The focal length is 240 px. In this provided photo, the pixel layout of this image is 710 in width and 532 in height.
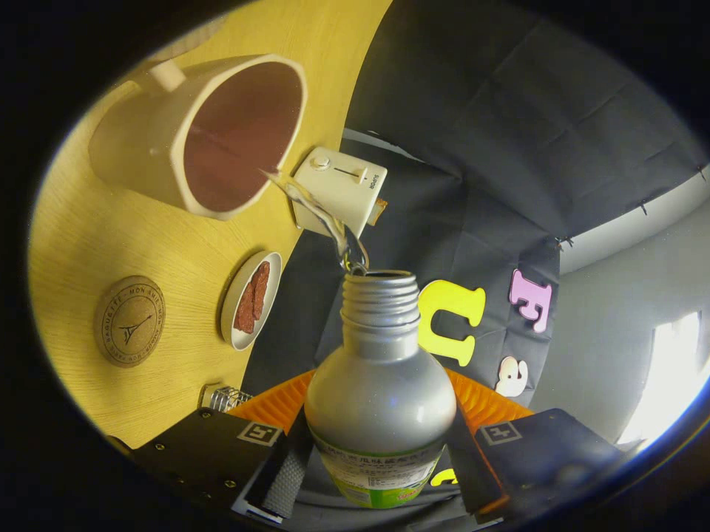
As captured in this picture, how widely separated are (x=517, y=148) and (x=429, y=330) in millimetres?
959

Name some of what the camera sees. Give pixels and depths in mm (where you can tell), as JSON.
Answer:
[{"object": "cup", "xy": [194, 134]}, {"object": "bottle", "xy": [381, 400], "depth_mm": 73}, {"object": "worktop", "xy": [120, 244]}]

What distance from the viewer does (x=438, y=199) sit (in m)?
0.91

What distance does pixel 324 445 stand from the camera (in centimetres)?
7.6

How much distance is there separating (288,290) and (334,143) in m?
0.48

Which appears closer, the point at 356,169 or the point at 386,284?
the point at 386,284

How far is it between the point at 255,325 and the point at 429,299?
21.69 inches

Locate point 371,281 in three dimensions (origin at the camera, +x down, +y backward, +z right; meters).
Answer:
(0.006, -0.083, 0.006)

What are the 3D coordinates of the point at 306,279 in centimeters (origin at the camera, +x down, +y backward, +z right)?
(4.4, -69.3, -14.1)

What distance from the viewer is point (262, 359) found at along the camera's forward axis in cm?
60.4

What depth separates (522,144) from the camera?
28.83 inches

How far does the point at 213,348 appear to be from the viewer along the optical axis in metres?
0.30

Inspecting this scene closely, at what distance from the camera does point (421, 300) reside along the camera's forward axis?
0.76 metres

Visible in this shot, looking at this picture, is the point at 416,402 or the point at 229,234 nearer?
the point at 416,402

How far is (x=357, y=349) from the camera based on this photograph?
86 mm

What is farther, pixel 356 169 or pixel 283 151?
pixel 356 169

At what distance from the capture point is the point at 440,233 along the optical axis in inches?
33.79

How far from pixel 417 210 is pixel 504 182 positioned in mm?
532
